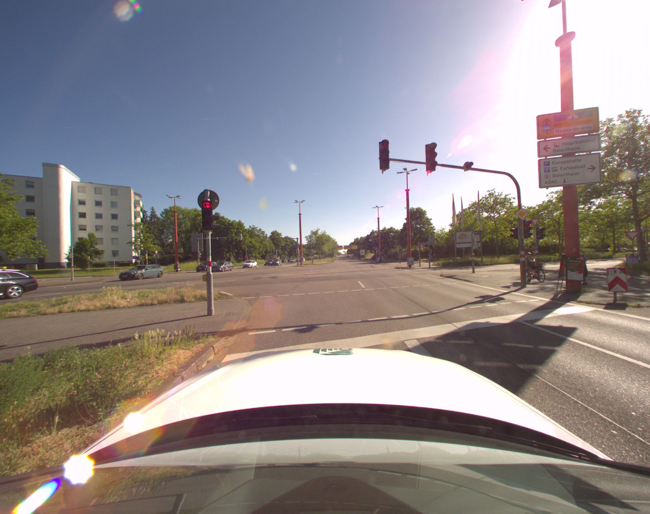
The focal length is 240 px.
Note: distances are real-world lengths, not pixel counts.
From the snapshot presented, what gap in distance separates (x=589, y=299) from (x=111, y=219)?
75.6 m

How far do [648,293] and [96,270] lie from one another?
65.1 m

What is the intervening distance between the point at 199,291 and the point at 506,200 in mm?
40050

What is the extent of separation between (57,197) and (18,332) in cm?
6415

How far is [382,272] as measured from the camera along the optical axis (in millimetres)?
22354

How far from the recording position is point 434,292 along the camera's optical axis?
10.3 metres

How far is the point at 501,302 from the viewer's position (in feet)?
25.7

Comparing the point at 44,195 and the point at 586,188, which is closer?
the point at 586,188

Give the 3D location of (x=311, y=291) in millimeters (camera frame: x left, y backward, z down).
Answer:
(838, -11314, 1652)

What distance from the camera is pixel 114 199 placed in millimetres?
55556

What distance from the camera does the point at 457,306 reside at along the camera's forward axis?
7.36m

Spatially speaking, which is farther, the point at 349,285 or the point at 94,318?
the point at 349,285

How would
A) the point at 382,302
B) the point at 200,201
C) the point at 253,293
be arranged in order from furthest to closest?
the point at 253,293
the point at 382,302
the point at 200,201

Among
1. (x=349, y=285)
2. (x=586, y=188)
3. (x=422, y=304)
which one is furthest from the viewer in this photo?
(x=586, y=188)

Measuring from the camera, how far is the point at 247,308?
7866mm

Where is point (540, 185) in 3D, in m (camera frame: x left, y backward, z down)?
(-8.44, -9.73, -2.76)

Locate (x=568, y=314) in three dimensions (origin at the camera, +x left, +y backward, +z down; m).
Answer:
(-5.98, -6.08, 1.45)

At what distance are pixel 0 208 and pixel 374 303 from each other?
60.7m

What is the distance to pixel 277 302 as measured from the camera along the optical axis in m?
8.81

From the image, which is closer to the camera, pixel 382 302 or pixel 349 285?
pixel 382 302

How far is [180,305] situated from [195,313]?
212 centimetres

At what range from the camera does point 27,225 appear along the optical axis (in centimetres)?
3481

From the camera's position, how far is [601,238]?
71.4 meters
